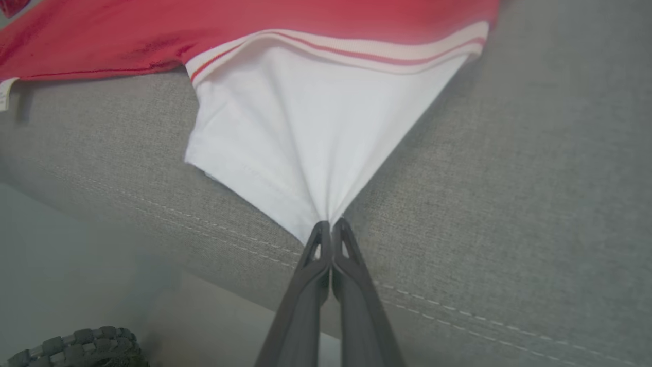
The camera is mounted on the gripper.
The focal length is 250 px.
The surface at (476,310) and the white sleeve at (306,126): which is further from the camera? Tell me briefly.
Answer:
The farther one is the white sleeve at (306,126).
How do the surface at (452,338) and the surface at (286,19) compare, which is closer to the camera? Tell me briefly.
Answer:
The nearer one is the surface at (452,338).
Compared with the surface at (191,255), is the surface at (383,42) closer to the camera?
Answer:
yes
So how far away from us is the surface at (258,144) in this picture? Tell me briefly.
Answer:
Close to 13.2 cm.
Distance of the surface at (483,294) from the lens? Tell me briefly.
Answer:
About 9.2 cm.
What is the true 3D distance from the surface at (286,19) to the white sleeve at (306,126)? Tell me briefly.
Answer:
Roughly 6.5 cm in a straight line.
